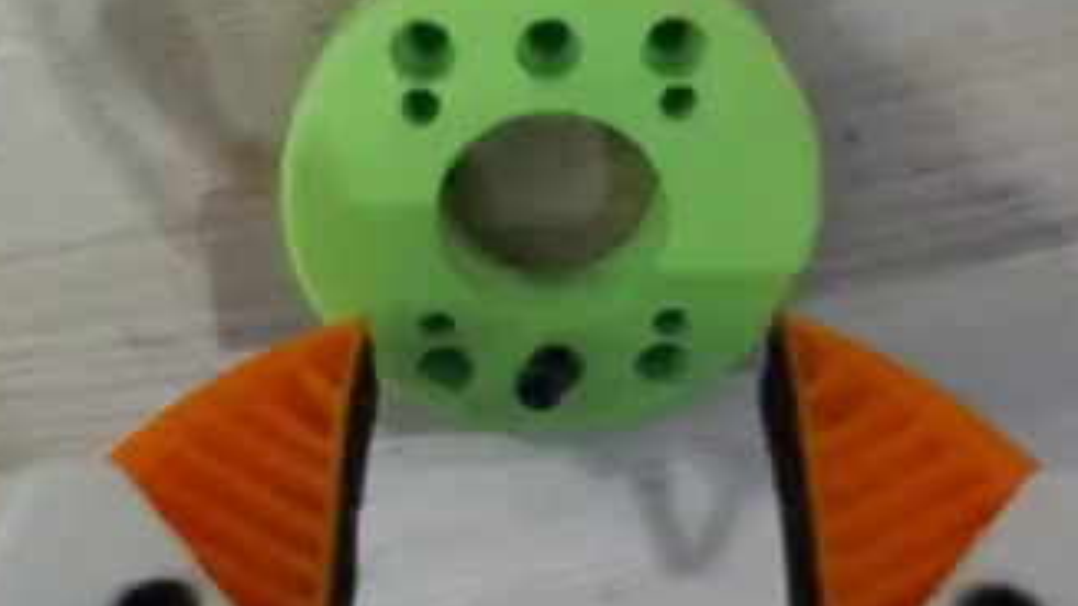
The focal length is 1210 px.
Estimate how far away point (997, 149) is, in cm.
21.4
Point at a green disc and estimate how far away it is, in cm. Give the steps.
Location: (545, 21)
Opposite edges: (281, 177), (819, 177)
Span in the image = 819 - 281 = 538 px
Real span: about 8.7 cm
Distance = focal length * real span / span in the image = 1210 * 8.7 / 538 = 19.6 cm
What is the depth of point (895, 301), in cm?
22.9
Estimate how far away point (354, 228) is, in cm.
19.8
